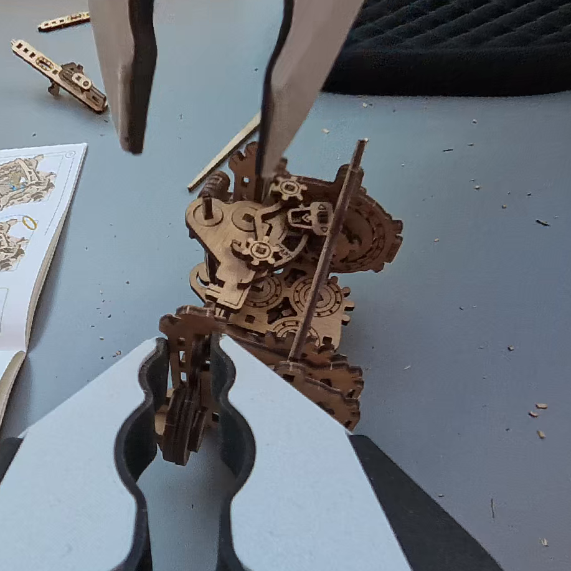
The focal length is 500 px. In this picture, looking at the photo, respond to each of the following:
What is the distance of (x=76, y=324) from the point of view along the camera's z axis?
225mm

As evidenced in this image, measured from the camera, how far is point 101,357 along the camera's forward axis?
0.213m

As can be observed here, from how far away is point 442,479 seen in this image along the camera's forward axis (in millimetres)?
181

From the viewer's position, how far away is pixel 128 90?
0.143 m

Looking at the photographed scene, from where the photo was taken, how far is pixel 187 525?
16.5 centimetres

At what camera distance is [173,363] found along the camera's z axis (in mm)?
141

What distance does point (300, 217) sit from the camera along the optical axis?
178 mm

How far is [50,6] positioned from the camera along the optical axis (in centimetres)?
43.1

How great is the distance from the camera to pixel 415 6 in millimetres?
351
